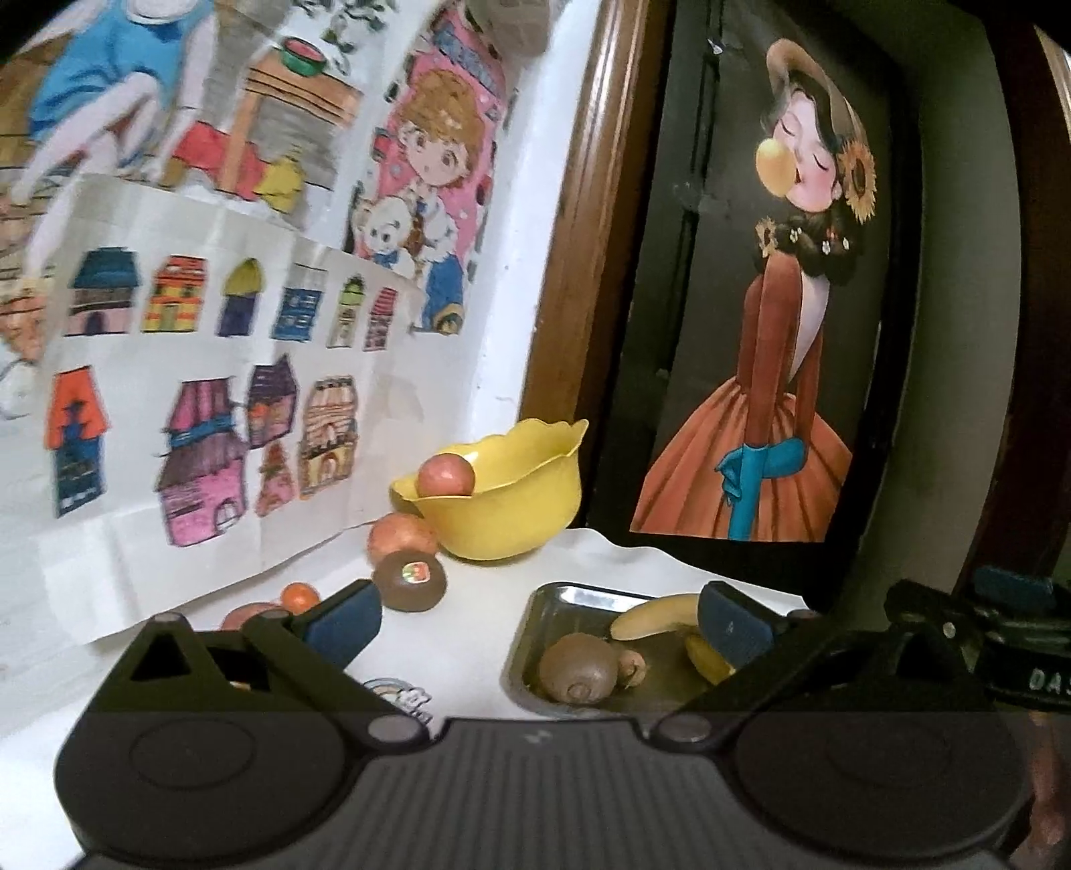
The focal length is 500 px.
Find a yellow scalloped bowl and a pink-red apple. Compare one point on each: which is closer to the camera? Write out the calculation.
Yellow scalloped bowl: pixel (508, 494), depth: about 46.0 cm
Pink-red apple: pixel (446, 476), depth: about 53.7 cm
Compare the depths: 46.0 < 53.7
Answer: yellow scalloped bowl
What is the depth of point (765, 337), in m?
0.935
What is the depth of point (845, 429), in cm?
106.5
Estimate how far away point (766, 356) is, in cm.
94.6
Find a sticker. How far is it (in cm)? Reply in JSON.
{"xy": [411, 575], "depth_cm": 39.9}
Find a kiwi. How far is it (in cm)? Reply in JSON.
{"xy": [580, 667], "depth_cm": 32.1}
